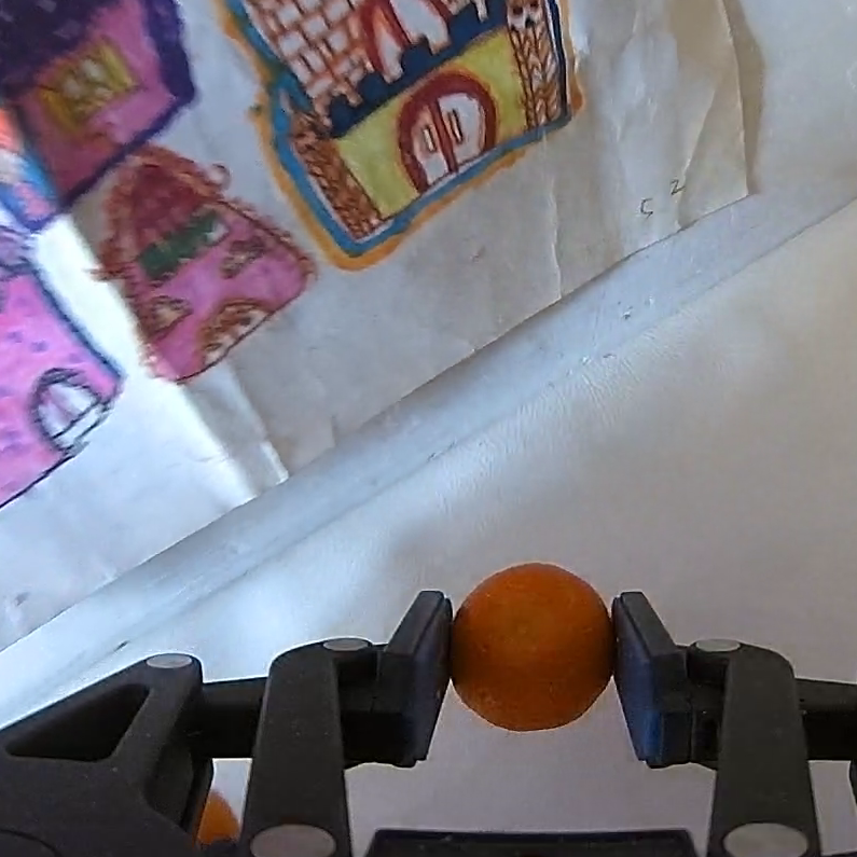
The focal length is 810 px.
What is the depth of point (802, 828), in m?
0.058
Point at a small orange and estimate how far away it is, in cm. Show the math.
Pixel: (530, 637)
Edge pixels: (531, 564), (531, 730)
Apparent size = 730 − 564 = 166 px
Real size ≈ 2.7 cm
Distance = focal length × real size / apparent size = 810 × 2.7 / 166 = 13.2 cm
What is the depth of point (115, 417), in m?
0.196
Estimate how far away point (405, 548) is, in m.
0.244
